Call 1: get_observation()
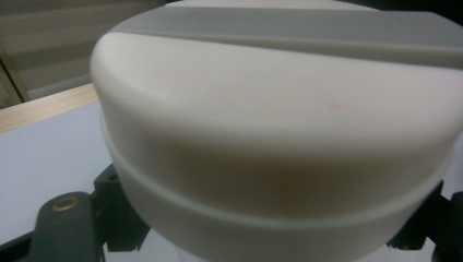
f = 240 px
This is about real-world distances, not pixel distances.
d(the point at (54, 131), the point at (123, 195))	23 cm
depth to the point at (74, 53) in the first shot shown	121 cm
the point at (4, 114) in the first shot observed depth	30 cm
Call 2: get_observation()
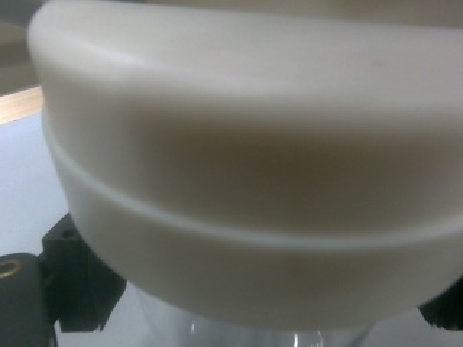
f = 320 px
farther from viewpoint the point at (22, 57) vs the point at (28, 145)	the point at (22, 57)
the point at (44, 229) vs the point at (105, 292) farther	the point at (44, 229)
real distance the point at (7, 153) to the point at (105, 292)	18 cm
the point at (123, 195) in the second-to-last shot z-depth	8 cm
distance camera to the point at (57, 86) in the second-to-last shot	121 cm
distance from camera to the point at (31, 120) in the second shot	24 cm
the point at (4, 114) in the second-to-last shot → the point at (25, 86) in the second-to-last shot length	109 cm
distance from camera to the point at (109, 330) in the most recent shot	12 cm
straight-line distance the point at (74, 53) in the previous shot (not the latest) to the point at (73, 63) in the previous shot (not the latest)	5 cm
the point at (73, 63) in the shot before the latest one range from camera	123 cm
